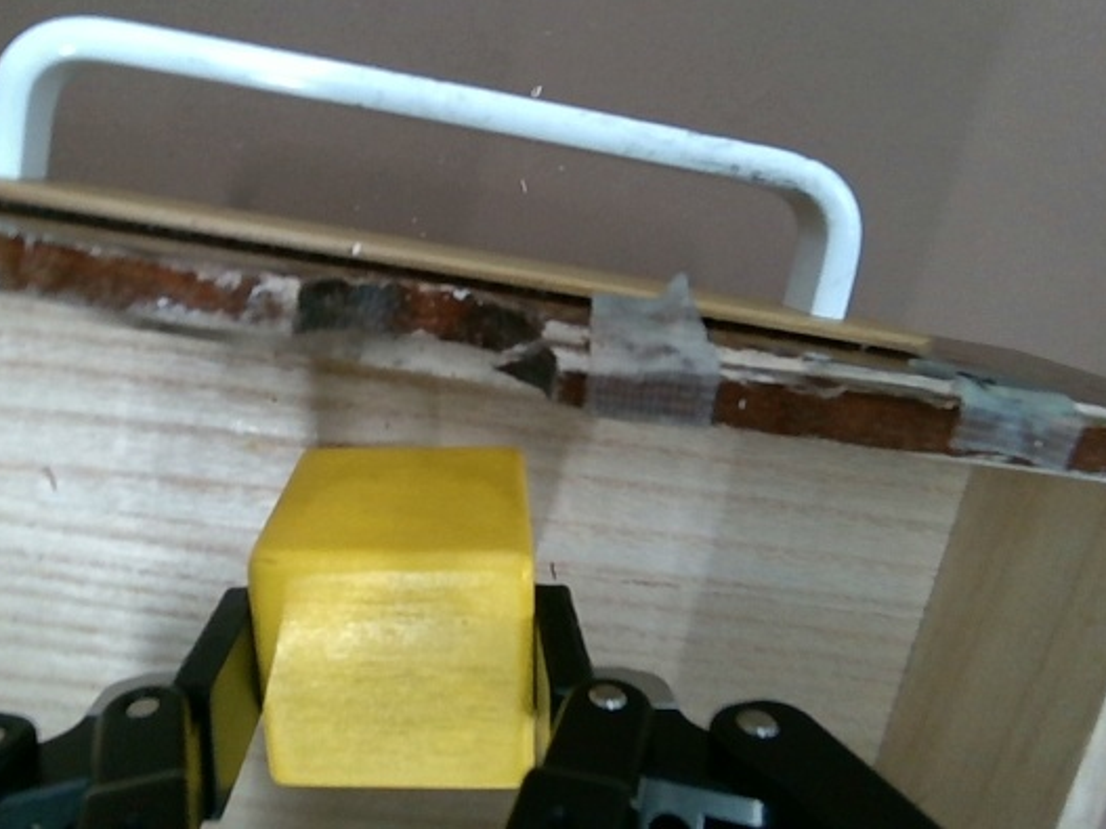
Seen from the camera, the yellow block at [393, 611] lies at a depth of 14.2 centimetres.
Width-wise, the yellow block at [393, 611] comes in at 5.0 centimetres.
